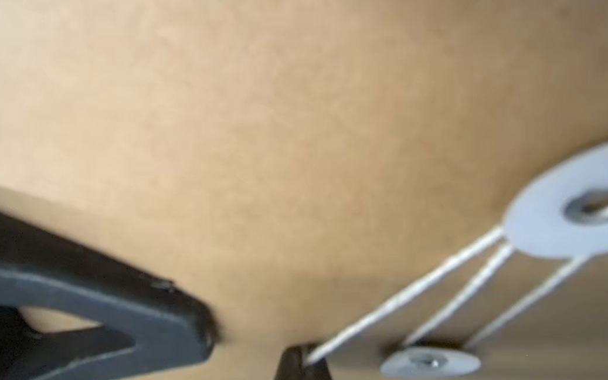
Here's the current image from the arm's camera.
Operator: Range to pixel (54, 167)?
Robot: 0.064 m
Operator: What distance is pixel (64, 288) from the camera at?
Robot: 0.078 m
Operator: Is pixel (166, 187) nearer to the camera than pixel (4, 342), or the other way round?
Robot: pixel (166, 187)
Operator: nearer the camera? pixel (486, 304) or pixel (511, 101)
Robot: pixel (511, 101)
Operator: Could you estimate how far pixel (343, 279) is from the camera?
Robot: 0.075 m
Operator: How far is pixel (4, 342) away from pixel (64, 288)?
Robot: 0.043 m
